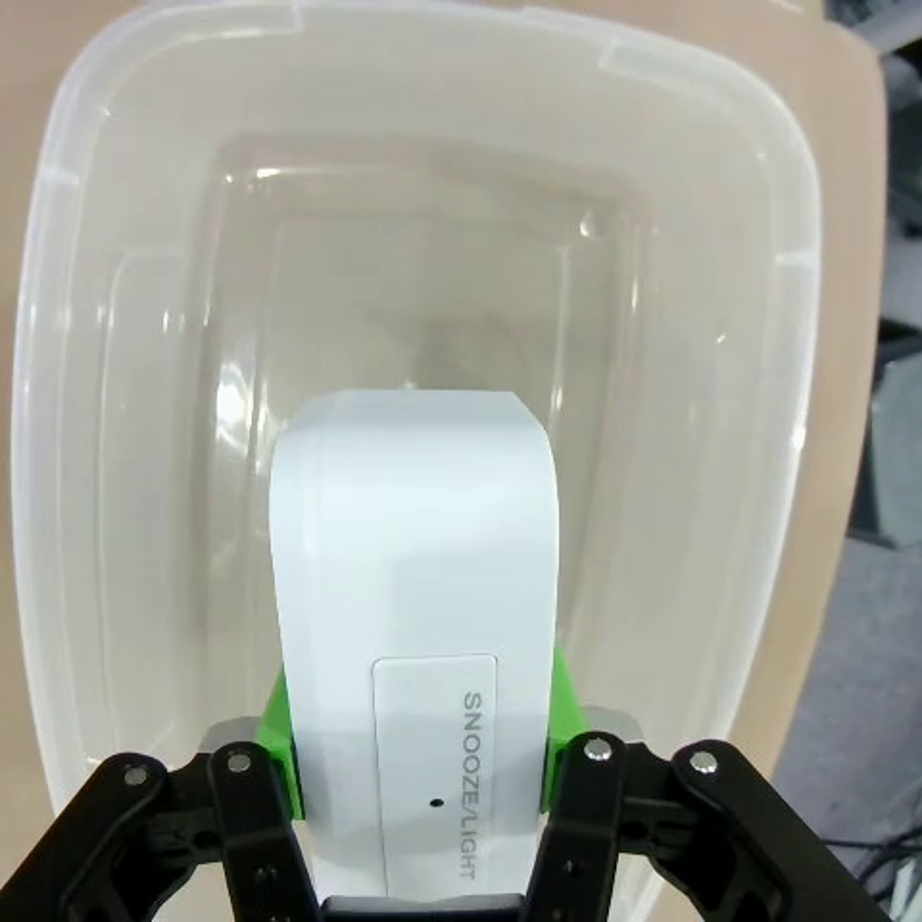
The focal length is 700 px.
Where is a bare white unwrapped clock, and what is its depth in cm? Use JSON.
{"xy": [413, 586], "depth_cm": 11.3}
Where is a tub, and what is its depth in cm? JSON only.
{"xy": [70, 385], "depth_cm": 18.2}
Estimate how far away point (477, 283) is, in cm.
26.2
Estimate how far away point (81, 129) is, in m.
0.155
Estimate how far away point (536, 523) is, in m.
0.112
